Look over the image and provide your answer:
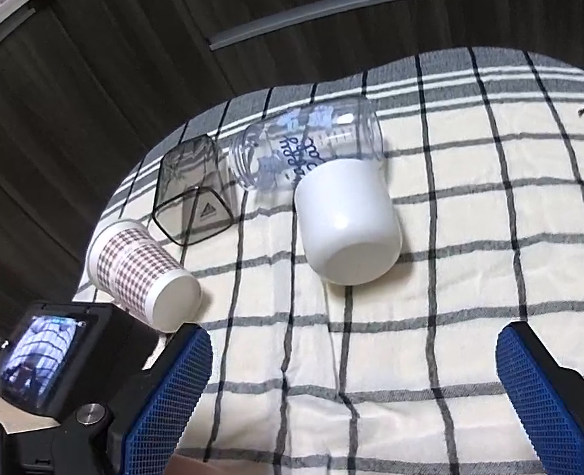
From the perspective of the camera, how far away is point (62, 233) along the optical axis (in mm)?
942

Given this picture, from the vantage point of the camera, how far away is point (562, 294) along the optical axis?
0.217 metres

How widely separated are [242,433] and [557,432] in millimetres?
224

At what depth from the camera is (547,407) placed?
0.247ft

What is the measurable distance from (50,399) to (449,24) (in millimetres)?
913

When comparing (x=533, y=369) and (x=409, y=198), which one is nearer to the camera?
(x=533, y=369)

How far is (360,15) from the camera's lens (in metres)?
0.790

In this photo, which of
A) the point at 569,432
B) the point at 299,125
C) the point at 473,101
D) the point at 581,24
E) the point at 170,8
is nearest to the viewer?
the point at 569,432

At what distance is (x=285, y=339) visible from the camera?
0.285 m

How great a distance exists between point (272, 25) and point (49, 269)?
777 mm

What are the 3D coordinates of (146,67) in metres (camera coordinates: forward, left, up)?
(1.001, 0.404, 0.442)

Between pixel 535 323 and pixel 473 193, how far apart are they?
11.7 cm

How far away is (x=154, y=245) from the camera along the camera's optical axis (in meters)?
0.335

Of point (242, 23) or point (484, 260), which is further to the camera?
point (242, 23)

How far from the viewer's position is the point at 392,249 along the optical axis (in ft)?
0.848

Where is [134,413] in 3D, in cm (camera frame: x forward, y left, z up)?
(8.1, 3.5, -3.8)

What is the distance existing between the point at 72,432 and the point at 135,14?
1.044m

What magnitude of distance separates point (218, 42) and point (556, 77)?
79.5 cm

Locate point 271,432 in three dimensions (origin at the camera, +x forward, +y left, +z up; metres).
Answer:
(0.246, 0.016, -0.124)

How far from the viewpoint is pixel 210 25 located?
875mm

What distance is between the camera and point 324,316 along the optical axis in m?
0.284

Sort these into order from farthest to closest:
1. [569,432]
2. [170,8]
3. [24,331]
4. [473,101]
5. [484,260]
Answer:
[170,8]
[473,101]
[484,260]
[24,331]
[569,432]

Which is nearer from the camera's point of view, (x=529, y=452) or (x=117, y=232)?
(x=529, y=452)
